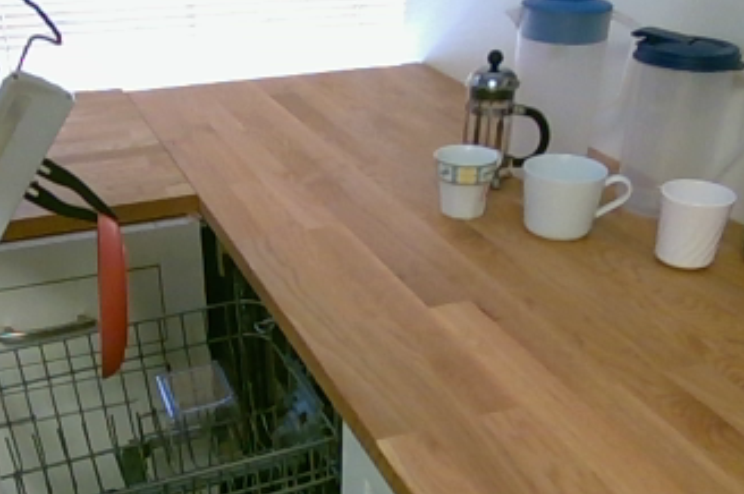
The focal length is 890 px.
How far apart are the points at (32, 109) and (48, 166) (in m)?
0.061
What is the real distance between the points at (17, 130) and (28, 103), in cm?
3.1
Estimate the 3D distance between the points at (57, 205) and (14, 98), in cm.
11.8
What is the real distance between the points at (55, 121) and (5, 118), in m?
0.051
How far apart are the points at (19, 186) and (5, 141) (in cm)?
4.9
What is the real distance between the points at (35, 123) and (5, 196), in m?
0.084
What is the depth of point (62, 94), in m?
0.948
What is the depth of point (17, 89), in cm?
93.5
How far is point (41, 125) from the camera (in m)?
0.953
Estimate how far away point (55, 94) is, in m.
0.946
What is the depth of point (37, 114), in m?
0.949
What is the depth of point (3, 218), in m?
0.972
